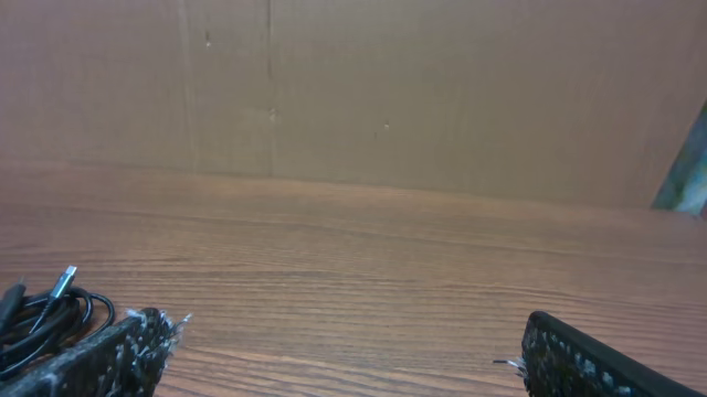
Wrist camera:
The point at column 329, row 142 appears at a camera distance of 609 mm.
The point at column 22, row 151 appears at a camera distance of 664 mm.
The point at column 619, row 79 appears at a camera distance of 536 mm.
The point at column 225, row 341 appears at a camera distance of 313 mm.
